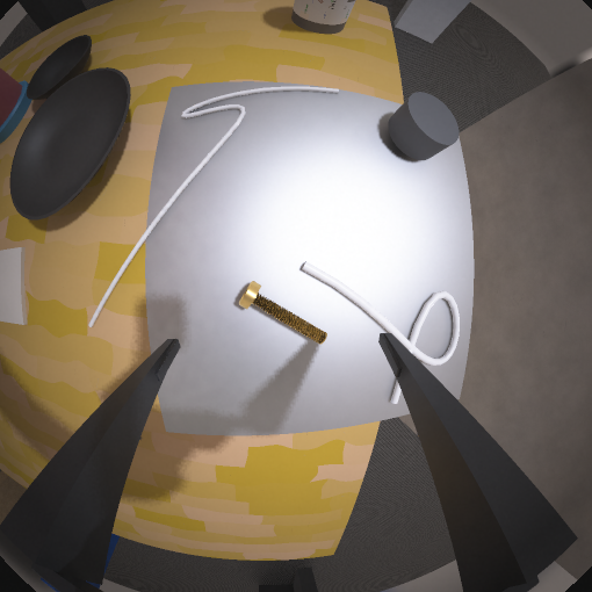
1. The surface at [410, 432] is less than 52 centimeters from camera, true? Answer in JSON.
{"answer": false}
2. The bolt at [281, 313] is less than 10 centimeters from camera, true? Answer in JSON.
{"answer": false}
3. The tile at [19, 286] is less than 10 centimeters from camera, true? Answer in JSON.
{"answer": false}
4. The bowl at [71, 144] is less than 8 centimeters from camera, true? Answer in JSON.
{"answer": false}
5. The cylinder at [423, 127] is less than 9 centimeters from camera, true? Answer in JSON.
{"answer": false}
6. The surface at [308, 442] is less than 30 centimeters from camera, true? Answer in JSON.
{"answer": true}
